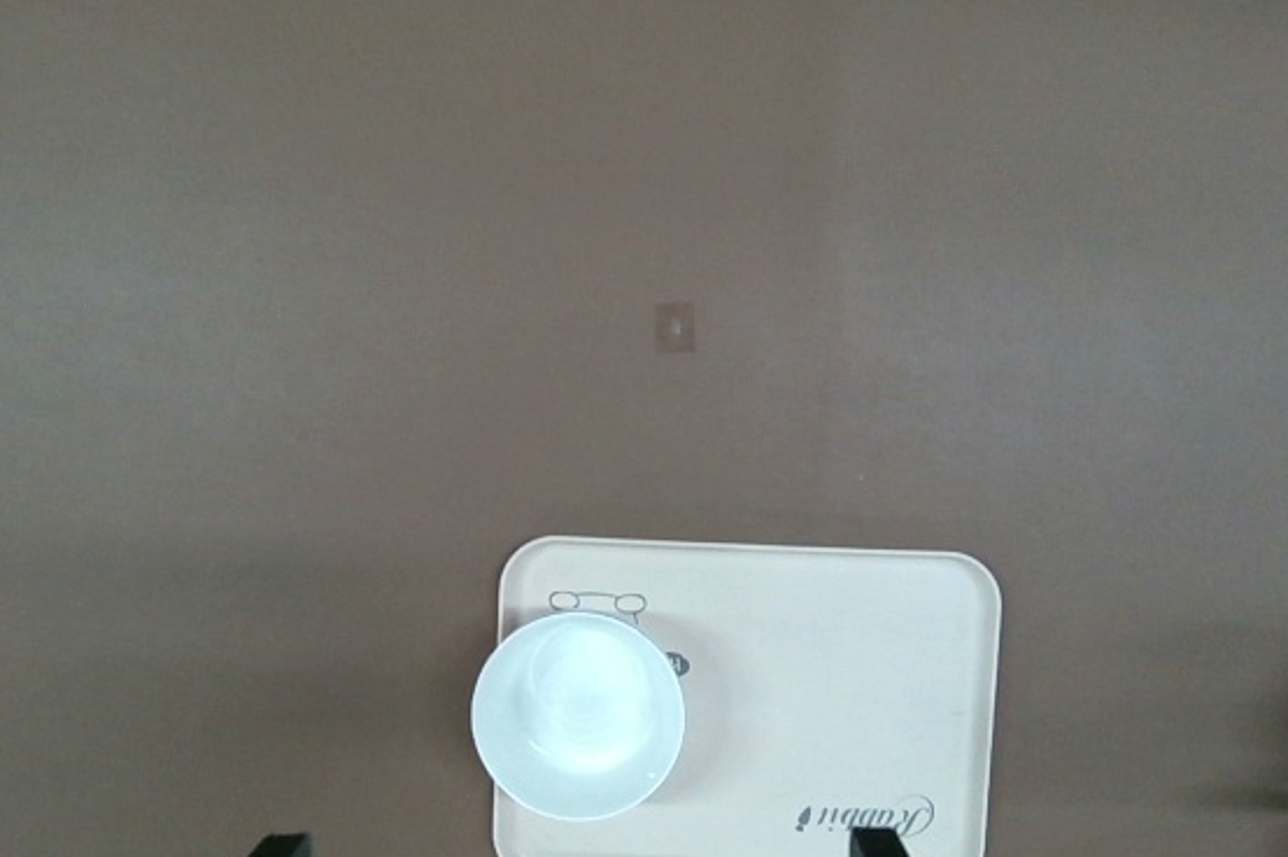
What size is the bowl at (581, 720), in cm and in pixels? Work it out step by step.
Real size ≈ 12.2 cm
Opposite edges: (471, 716), (683, 716)
Apparent size = 683 - 471 = 212 px
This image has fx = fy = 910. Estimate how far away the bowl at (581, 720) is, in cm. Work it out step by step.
Depth = focal length × real size / apparent size = 910 × 12.2 / 212 = 52.4 cm
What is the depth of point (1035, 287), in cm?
54.5
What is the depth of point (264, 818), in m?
0.569
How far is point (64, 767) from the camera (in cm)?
56.7
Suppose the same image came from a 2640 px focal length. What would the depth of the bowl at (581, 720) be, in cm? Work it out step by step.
Depth = focal length × real size / apparent size = 2640 × 12.2 / 212 = 151.9 cm
